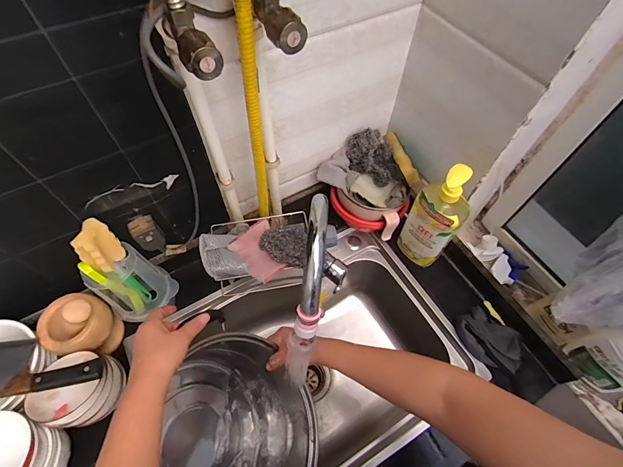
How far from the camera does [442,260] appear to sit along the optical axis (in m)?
0.775

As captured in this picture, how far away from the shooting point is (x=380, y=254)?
0.765 meters

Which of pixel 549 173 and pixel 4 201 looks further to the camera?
pixel 549 173

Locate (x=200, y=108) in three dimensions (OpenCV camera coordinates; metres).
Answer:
(-0.151, -0.171, 0.460)

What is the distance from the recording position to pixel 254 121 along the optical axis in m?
0.470

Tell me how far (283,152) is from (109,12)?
35.4 centimetres

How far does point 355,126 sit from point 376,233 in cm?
24.3

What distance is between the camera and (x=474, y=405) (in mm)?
352

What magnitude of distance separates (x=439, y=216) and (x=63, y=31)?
1.875 feet

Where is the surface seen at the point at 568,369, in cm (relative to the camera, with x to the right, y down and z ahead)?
(46.2, 24.5, 60.5)

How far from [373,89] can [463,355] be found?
21.59 inches

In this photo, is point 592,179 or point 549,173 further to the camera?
point 592,179

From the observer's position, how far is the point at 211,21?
411mm

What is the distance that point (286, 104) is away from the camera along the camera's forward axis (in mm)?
573

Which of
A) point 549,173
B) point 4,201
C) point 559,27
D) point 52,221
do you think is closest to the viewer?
point 559,27

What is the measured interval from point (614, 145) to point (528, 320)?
69.9 cm

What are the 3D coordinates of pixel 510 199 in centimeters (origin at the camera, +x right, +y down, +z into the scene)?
(42.3, -7.2, 71.5)

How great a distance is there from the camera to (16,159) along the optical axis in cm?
41.2

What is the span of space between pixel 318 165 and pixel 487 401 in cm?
53.9

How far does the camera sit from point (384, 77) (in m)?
0.643

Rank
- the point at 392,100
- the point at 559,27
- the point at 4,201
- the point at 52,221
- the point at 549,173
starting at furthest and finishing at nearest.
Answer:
the point at 392,100 > the point at 549,173 > the point at 52,221 > the point at 4,201 > the point at 559,27

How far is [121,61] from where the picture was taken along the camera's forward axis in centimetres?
38.7

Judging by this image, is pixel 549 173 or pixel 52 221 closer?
pixel 52 221
